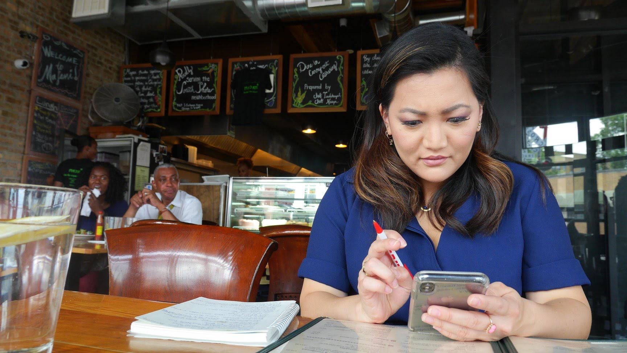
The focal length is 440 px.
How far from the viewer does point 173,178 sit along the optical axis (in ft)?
14.2

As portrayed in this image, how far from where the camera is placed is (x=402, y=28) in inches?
217

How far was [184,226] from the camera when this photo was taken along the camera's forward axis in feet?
4.34

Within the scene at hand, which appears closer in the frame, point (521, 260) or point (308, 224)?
point (521, 260)

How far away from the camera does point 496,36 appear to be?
2.95 metres

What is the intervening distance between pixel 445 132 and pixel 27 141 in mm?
5057

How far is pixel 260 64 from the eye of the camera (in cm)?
574

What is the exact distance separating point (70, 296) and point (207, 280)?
35cm

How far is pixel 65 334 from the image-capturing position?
0.70 m

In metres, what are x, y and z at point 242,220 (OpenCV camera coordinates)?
(-0.75, 0.48, 4.68)

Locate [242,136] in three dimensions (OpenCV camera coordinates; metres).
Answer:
(-1.13, -0.64, 6.96)

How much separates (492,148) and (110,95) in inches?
210

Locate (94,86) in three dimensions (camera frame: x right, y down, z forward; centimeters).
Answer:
(-288, -118, 574)

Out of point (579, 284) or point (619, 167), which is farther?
point (619, 167)

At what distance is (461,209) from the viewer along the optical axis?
47.8 inches

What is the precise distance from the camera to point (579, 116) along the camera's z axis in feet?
9.77

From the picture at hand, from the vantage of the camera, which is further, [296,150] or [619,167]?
[296,150]

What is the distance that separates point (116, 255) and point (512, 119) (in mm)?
2540

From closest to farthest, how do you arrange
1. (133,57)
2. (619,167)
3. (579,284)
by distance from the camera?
(579,284) → (619,167) → (133,57)

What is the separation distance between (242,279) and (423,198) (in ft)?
1.92

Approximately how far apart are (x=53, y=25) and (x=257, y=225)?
3.37 metres

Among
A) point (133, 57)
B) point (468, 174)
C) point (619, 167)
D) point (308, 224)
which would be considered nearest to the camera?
point (468, 174)

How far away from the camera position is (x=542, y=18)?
2934mm
